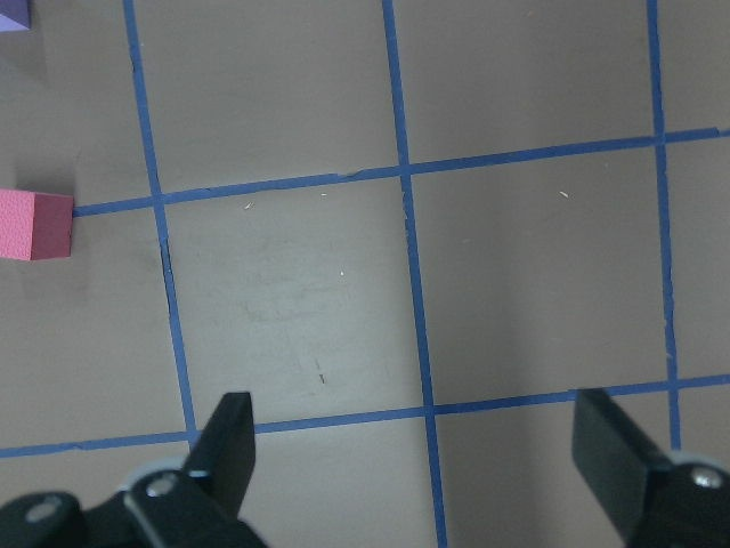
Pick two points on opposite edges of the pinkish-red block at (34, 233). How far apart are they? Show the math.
Actual size ~ 6.1 cm
Opposite edges: (33, 261), (37, 191)
Size in pixels = sqrt((37 - 33)**2 + (261 - 191)**2) = 70 px
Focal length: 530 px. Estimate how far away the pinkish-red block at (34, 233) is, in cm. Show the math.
Distance from the camera = focal length * actual size / size in pixels = 530 * 6.1 / 70 = 46.2 cm
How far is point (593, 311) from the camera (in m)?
0.52
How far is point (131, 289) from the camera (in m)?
0.53
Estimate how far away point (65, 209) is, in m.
0.51
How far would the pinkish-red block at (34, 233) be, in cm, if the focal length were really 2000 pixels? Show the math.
Distance from the camera = focal length * actual size / size in pixels = 2000 * 6.1 / 70 = 174.3 cm
